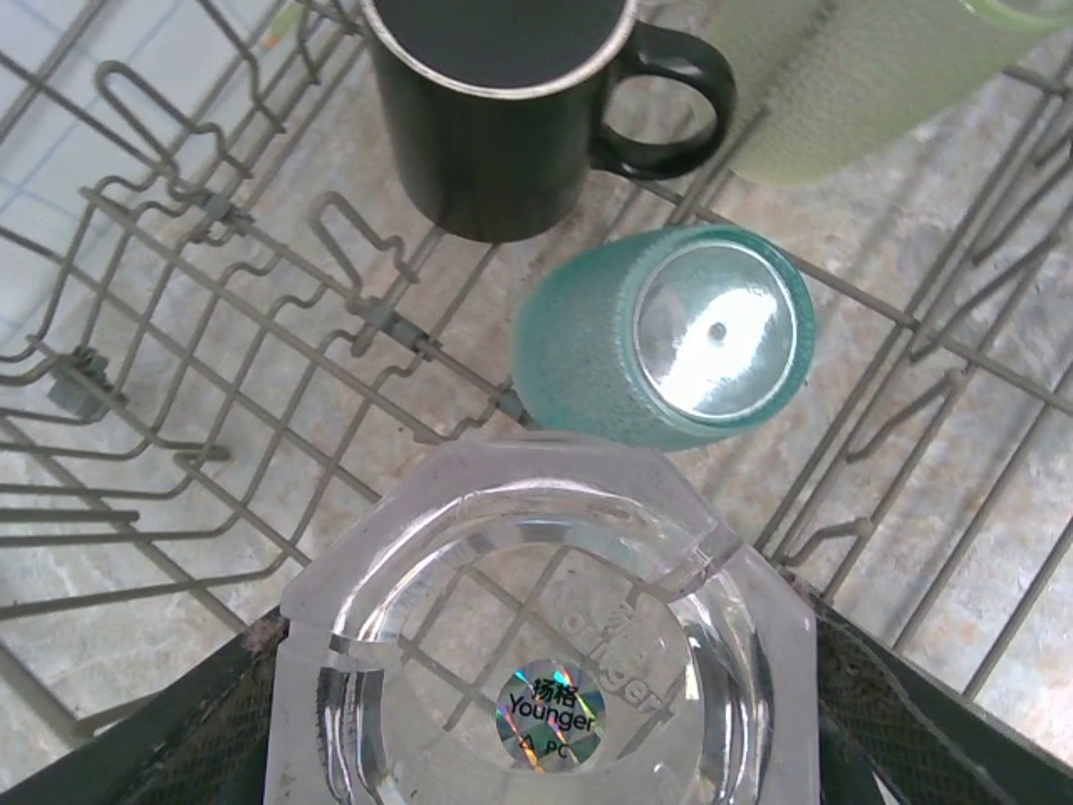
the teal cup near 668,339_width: 5.8 cm
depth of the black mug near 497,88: 17.3 cm
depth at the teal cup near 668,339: 16.5 cm
